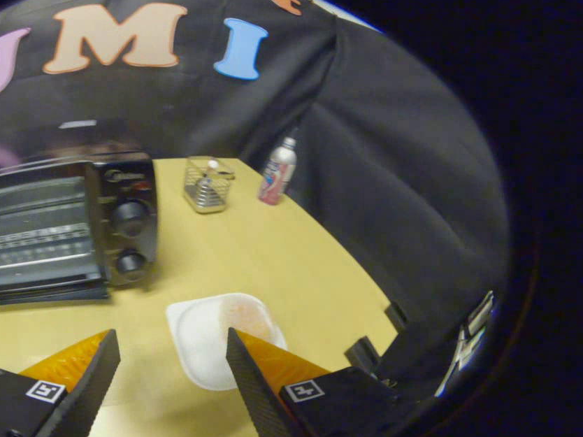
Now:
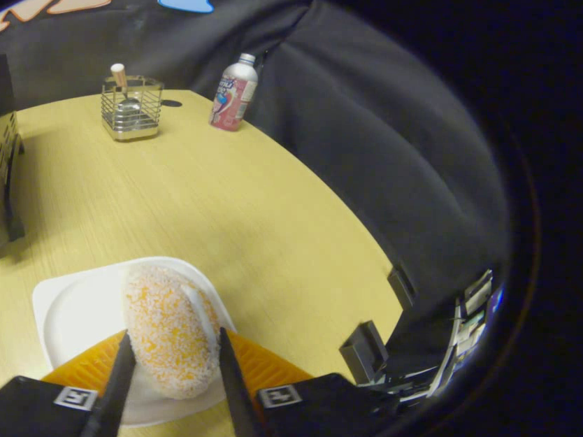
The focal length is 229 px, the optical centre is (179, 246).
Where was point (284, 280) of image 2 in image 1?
[308, 310]
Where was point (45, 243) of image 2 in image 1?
[164, 281]
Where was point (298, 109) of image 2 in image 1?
[324, 175]
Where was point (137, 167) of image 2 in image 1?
[215, 235]
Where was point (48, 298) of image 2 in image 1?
[176, 315]
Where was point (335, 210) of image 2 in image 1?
[346, 264]
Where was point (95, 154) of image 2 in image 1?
[183, 221]
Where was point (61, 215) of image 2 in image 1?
[172, 265]
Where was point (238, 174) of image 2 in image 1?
[280, 242]
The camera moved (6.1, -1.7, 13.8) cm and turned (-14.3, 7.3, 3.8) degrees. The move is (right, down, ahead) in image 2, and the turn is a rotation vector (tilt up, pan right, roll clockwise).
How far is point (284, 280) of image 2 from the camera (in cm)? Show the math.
Match in image 1: (308, 310)
Lens distortion: too large to triangulate
Depth ≈ 19.9 cm
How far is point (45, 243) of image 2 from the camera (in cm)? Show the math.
Match in image 1: (164, 281)
Lens distortion: too large to triangulate
Depth ≈ 18.5 cm
